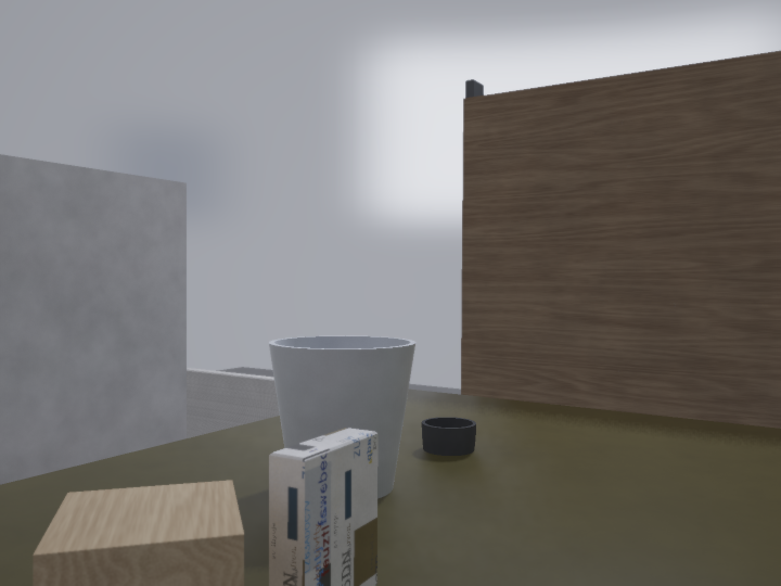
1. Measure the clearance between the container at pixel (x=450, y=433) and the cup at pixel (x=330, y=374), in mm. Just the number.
59
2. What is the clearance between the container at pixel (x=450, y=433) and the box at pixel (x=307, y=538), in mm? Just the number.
195
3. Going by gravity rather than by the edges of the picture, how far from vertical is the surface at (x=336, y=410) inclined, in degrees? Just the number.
9
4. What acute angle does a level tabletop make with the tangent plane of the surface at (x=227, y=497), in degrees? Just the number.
0
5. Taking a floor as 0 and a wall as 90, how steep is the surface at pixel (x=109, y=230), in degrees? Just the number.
90
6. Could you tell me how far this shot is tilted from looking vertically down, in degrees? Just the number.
89
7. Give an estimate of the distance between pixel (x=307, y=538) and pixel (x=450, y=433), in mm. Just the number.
244
